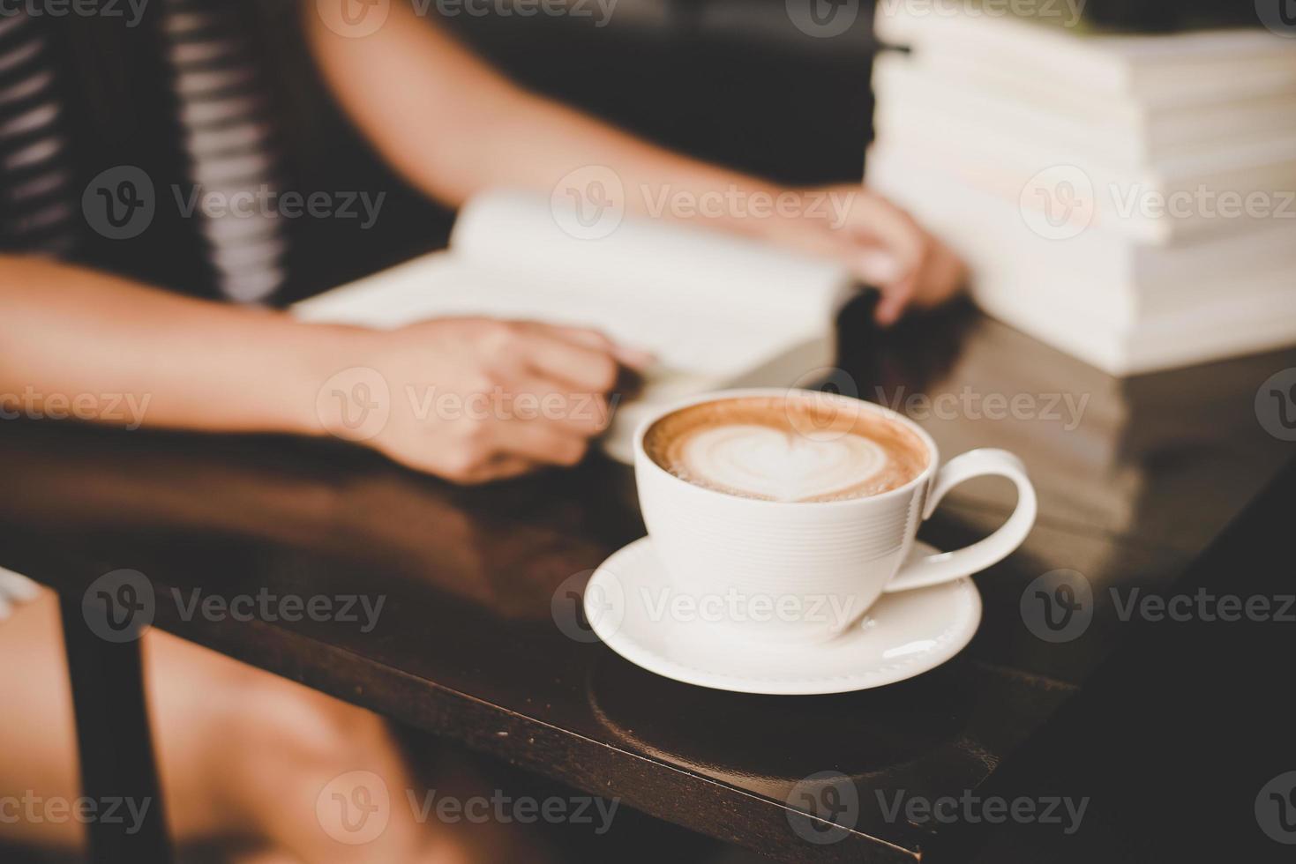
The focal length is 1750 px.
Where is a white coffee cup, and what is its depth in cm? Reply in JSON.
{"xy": [814, 537], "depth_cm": 54.4}
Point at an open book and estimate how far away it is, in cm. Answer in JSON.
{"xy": [619, 295], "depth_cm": 85.7}
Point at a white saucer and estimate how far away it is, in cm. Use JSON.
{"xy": [775, 666], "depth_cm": 55.7}
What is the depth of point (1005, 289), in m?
0.929
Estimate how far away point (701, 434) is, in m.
0.607
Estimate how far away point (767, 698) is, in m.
0.554
